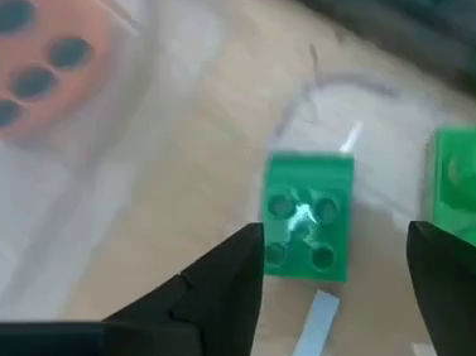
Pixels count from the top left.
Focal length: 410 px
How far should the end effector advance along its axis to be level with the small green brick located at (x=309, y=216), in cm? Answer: 2.8
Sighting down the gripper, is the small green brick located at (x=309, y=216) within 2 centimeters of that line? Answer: Yes
